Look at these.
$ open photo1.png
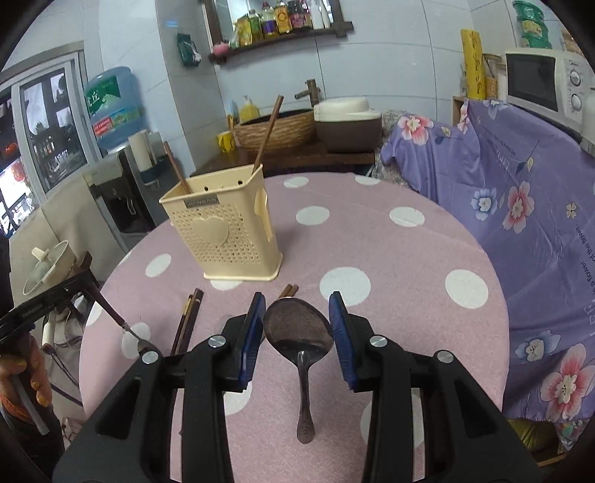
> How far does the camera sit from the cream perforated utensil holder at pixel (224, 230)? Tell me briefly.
Somewhere near 11.3 in.
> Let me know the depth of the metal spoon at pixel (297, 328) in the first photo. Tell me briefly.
It's about 4.6 in away.
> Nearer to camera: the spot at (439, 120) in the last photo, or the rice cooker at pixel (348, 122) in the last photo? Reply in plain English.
Closer: the rice cooker at pixel (348, 122) in the last photo
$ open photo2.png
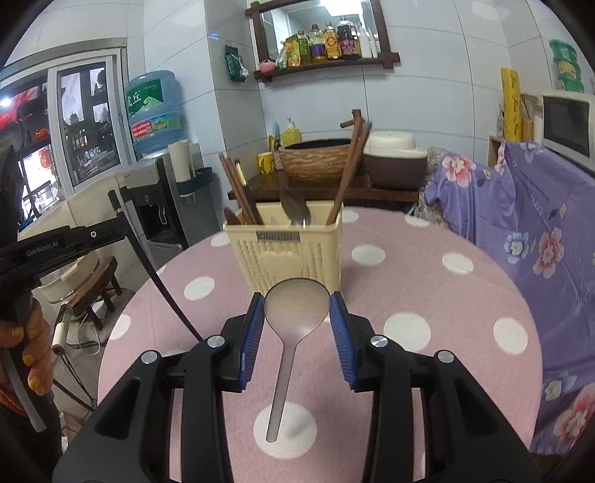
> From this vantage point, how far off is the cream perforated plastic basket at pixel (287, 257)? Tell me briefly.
10.6 in from the camera.
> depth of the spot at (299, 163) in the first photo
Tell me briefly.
31.8 in or so.
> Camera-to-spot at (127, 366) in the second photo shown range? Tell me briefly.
Depth: 10.0 in.
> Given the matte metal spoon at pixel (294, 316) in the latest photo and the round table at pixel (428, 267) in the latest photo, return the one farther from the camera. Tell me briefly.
The round table is further.
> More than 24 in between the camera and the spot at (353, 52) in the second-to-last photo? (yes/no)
yes
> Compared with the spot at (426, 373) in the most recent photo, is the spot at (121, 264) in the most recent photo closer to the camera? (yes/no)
no
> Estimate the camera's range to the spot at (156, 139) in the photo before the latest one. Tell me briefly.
Its depth is about 34.8 in.
